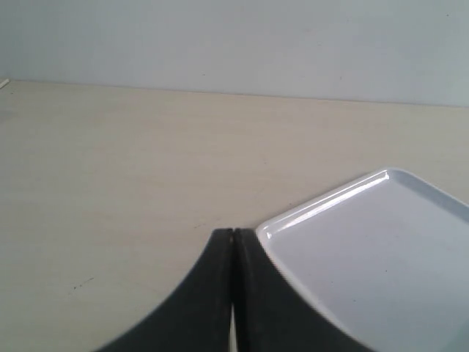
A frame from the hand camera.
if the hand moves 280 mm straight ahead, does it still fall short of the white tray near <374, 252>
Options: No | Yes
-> No
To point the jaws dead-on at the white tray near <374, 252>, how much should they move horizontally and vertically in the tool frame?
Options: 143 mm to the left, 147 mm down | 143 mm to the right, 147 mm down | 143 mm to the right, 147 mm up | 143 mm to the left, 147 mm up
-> 143 mm to the right, 147 mm down
